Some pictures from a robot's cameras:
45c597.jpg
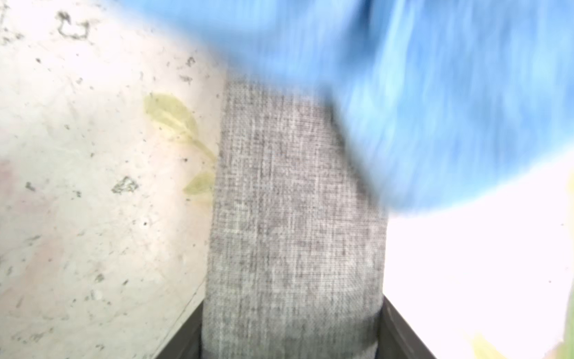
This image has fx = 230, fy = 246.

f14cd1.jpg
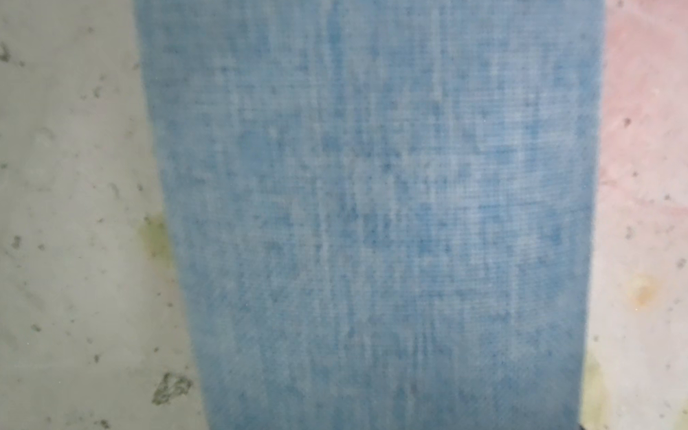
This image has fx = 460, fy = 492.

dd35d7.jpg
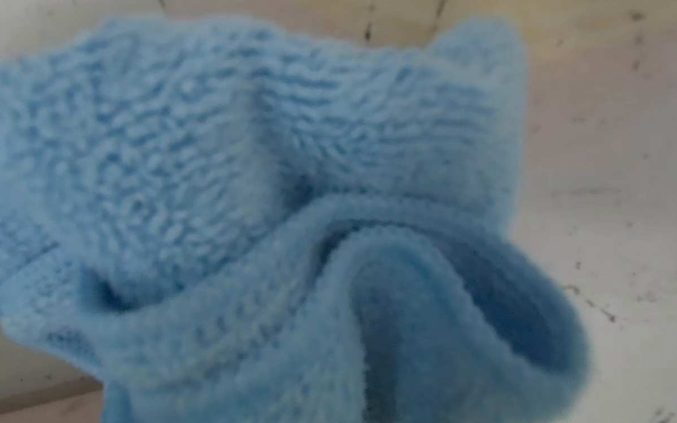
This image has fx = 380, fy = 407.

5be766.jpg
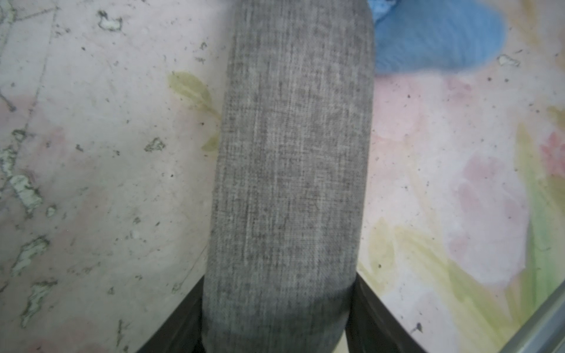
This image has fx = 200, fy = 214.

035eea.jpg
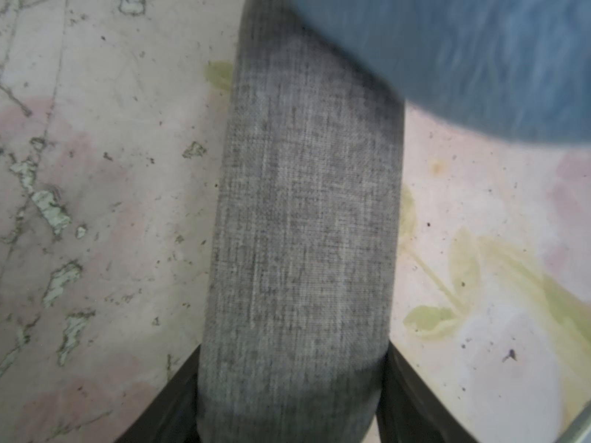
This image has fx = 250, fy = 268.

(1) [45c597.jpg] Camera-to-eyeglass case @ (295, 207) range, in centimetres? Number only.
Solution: 6.5
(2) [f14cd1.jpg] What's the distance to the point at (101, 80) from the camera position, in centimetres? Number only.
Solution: 9.8
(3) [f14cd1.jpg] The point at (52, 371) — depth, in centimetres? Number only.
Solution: 11.3
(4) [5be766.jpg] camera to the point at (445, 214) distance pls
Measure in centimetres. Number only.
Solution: 12.1
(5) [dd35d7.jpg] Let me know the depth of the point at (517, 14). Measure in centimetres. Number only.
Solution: 7.8
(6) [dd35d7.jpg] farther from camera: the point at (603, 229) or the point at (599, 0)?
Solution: point at (603, 229)
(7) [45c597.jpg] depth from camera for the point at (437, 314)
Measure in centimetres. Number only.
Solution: 11.4
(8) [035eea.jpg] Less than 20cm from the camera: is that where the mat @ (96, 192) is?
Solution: yes
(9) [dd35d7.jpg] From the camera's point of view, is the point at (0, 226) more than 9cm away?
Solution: no
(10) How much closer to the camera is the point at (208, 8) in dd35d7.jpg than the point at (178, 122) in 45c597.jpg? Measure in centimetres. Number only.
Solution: 3.0
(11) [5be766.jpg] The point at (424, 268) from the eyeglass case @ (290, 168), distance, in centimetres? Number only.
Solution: 10.9
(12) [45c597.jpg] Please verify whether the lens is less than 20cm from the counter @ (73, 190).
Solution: yes
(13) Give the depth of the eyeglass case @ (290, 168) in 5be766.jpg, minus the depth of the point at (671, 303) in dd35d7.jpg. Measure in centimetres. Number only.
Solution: -5.1
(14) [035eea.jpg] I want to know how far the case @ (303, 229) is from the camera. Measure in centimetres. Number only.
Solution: 6.7
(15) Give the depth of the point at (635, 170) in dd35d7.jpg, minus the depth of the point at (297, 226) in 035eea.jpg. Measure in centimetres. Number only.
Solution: 3.1
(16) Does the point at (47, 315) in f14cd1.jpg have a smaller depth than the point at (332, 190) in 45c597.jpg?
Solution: no
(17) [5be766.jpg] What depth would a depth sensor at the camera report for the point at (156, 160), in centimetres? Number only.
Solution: 10.0
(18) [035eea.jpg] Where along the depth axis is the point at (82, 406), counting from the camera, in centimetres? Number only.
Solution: 9.4
